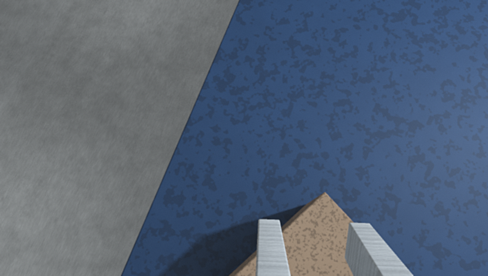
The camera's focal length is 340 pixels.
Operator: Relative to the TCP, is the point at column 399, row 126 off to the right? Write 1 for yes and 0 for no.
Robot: 1
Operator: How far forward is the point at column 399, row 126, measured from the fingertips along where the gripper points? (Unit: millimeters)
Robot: Roughly 289 millimeters ahead of the tips.
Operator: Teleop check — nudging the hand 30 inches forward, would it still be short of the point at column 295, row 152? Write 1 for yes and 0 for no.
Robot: 0
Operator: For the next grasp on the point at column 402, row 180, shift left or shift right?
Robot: Right!
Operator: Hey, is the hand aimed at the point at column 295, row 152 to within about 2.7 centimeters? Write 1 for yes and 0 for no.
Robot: 0
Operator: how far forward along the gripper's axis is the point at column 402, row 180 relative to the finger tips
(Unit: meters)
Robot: About 0.255 meters.
